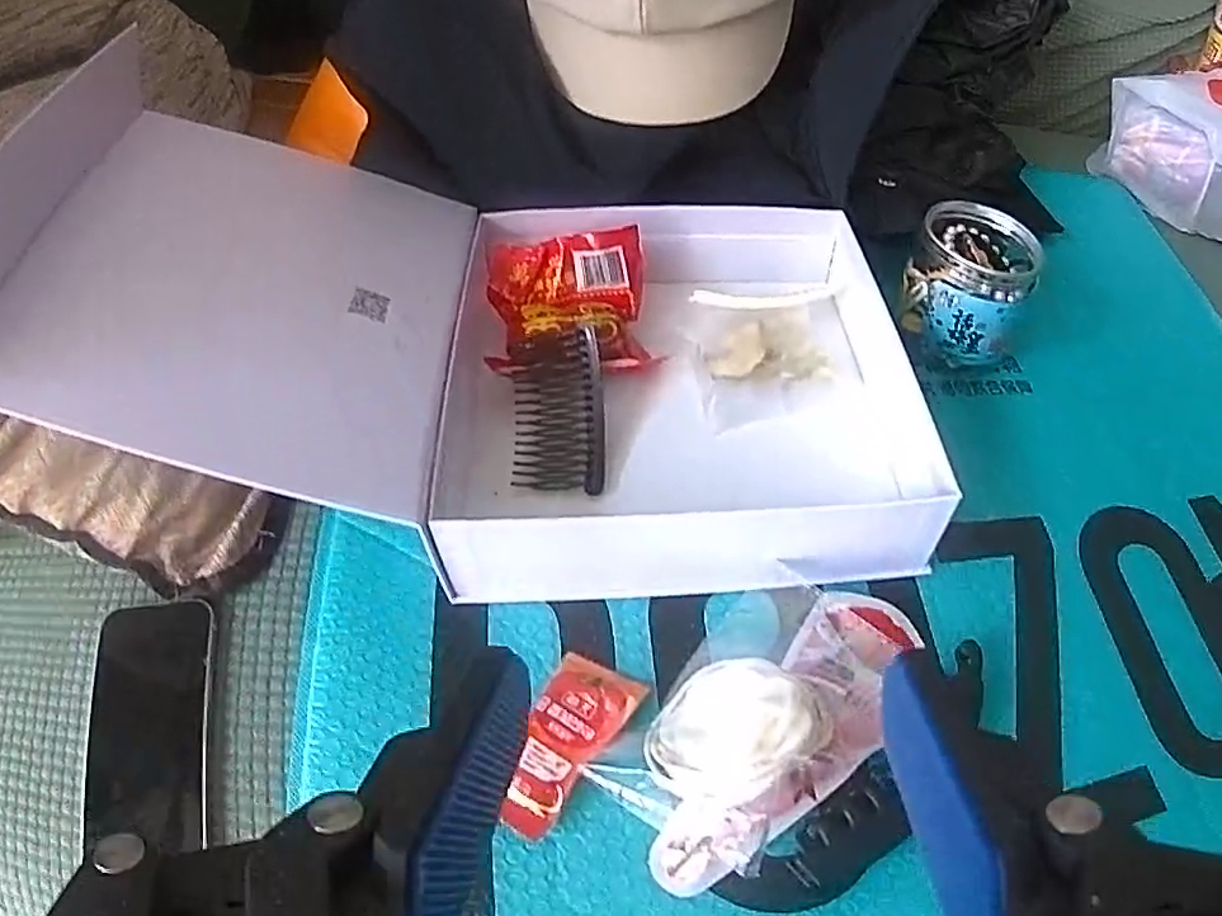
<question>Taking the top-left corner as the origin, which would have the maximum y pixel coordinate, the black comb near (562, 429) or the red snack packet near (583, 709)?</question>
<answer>the red snack packet</answer>
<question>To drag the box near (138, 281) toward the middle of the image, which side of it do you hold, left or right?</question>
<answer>right</answer>
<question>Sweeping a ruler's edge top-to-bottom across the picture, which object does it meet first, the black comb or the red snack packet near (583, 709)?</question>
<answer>the black comb</answer>
